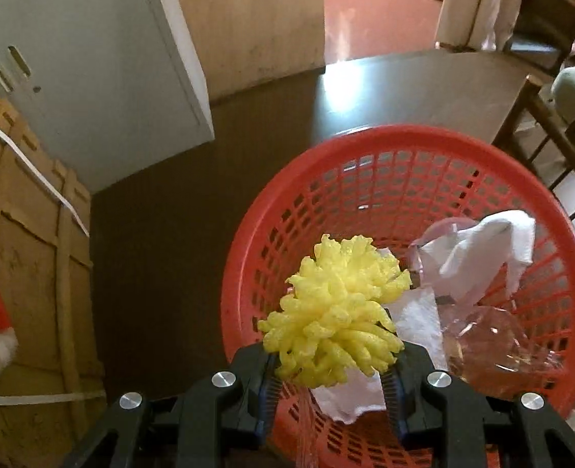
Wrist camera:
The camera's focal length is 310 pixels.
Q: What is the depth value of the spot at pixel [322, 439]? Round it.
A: About 13 cm from the camera.
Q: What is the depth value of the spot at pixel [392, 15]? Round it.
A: About 159 cm from the camera.
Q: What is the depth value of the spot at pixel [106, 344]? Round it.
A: About 70 cm from the camera.
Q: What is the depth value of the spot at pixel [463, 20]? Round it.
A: About 114 cm from the camera.
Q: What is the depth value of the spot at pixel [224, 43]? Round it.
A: About 103 cm from the camera.
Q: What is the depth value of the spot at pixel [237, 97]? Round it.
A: About 113 cm from the camera.
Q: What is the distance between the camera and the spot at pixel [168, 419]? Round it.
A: Looks like 7 cm.
